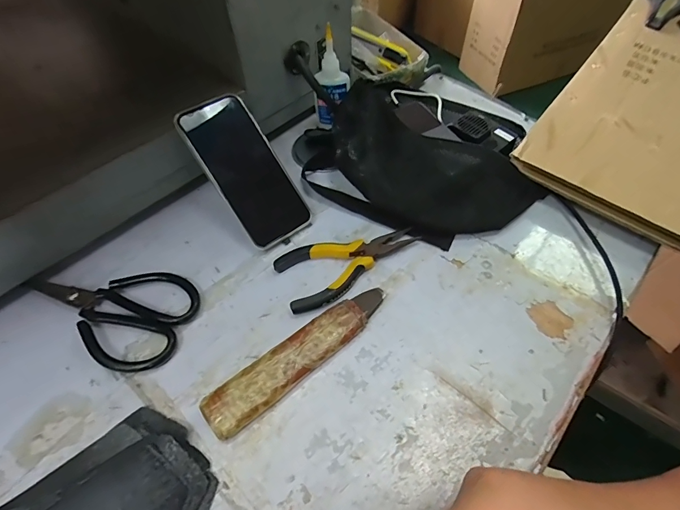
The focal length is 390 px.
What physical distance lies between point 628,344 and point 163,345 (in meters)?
1.126

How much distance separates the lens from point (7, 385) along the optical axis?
36.4cm

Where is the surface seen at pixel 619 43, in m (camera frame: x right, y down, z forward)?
(0.463, -0.350, 0.610)

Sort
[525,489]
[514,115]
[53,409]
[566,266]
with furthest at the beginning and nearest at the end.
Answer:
1. [514,115]
2. [566,266]
3. [53,409]
4. [525,489]

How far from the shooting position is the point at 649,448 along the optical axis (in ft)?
3.152

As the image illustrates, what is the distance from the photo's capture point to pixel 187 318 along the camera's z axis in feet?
1.301

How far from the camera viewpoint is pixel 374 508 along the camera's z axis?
0.299m

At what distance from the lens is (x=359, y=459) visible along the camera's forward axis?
1.048 ft

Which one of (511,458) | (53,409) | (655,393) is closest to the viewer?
(511,458)

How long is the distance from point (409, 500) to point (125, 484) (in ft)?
0.694

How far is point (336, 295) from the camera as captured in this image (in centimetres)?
39.1

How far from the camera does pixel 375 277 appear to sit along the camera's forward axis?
0.415 meters

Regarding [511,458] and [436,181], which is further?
[436,181]

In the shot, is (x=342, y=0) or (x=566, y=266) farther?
(x=342, y=0)

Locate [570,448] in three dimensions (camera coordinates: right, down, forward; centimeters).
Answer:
(67.9, 56.7, 109.3)

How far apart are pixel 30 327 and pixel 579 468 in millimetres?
1312

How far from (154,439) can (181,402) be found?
0.120ft

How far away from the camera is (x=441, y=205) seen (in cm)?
43.8

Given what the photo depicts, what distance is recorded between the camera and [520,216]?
1.489 ft

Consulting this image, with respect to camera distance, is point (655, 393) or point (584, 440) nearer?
point (655, 393)

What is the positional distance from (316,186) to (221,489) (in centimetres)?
33.0

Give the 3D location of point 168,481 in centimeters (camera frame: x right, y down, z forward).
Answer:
(-12.6, 16.9, 30.1)

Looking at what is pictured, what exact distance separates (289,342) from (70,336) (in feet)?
0.667
